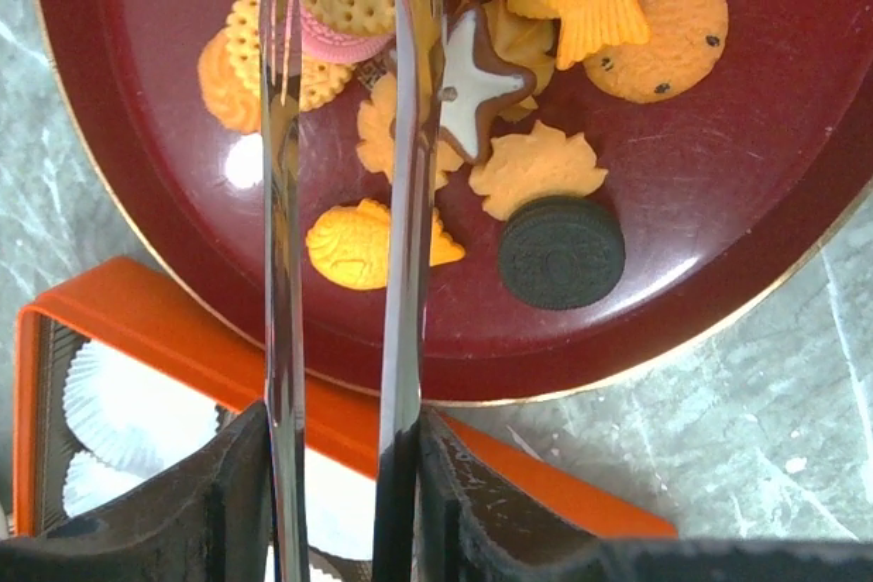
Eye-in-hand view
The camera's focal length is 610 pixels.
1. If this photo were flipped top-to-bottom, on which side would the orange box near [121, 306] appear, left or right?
left
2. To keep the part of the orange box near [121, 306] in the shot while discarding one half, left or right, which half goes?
right
